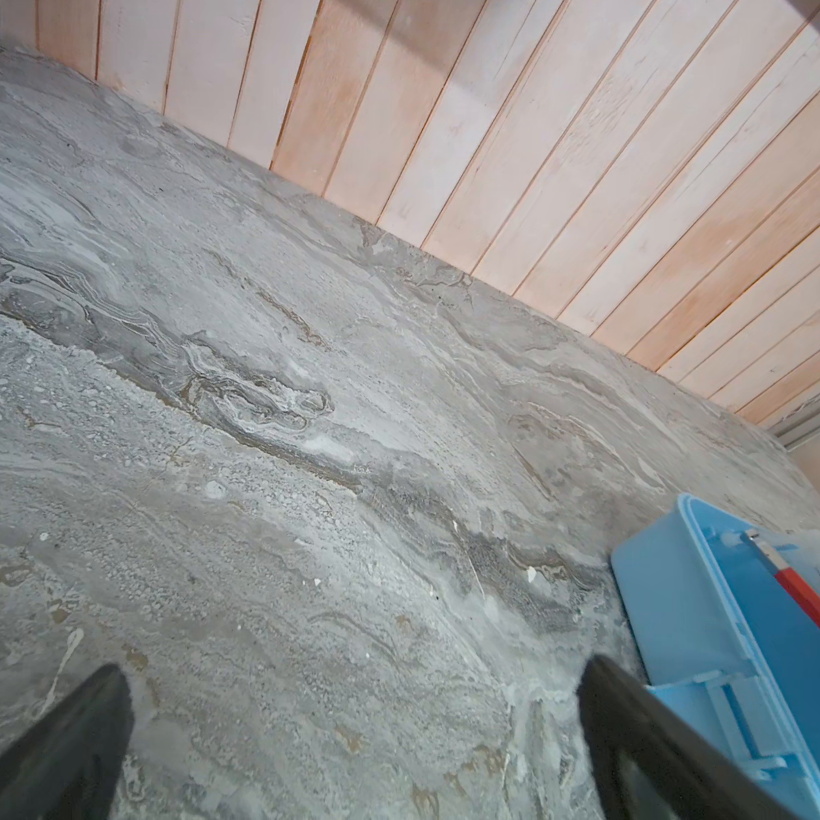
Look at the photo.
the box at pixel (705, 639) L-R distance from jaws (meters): right 0.209
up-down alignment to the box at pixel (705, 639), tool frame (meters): down 0.140
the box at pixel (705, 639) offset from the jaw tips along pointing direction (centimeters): 12.4
